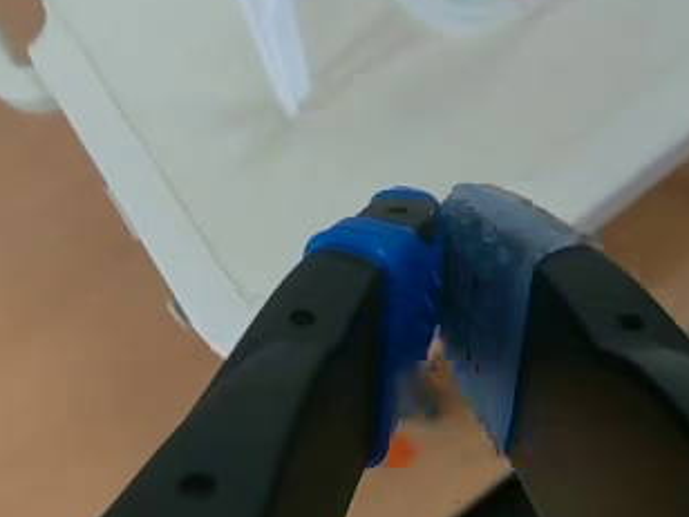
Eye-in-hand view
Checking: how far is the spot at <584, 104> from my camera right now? 31.4 centimeters
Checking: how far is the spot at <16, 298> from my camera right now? 61.4 centimeters
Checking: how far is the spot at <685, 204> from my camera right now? 49.7 centimeters
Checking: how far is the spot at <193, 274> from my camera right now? 33.5 centimeters
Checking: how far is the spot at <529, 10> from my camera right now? 32.7 centimeters
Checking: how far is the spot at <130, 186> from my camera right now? 35.4 centimeters
